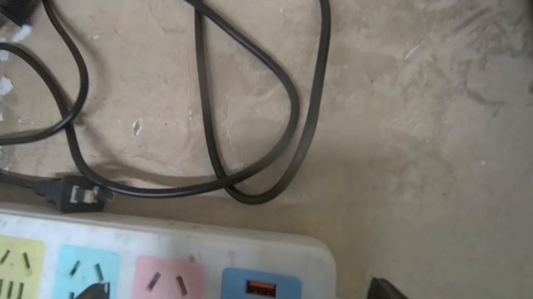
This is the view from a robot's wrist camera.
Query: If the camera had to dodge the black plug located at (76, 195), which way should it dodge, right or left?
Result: right
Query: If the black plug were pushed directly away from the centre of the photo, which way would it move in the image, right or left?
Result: left
